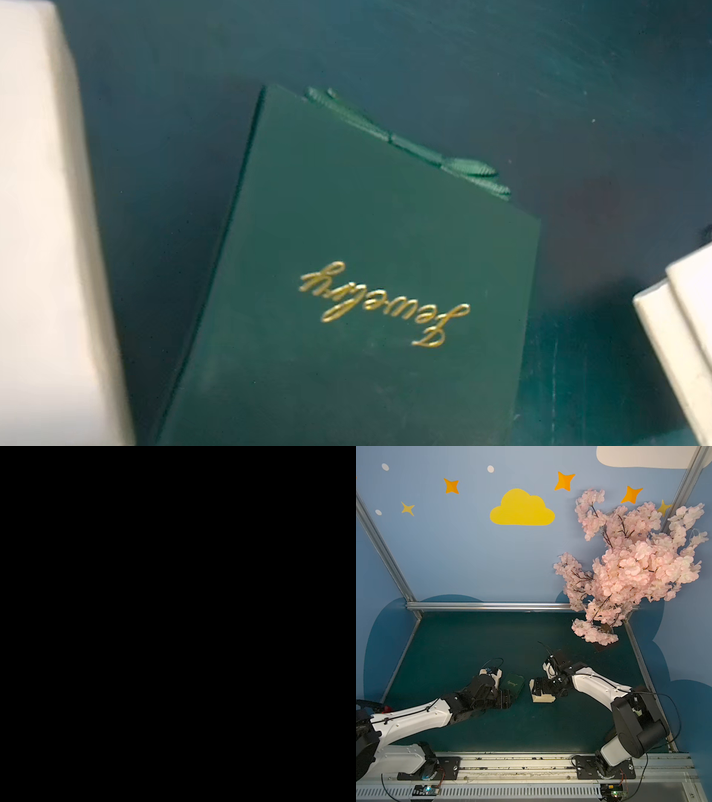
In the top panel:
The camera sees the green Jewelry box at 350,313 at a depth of 125 millimetres.
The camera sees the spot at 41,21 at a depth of 128 millimetres.
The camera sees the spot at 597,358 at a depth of 178 millimetres.
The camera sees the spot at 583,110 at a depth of 211 millimetres.
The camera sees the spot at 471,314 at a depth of 133 millimetres.
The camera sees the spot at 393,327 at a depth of 127 millimetres.
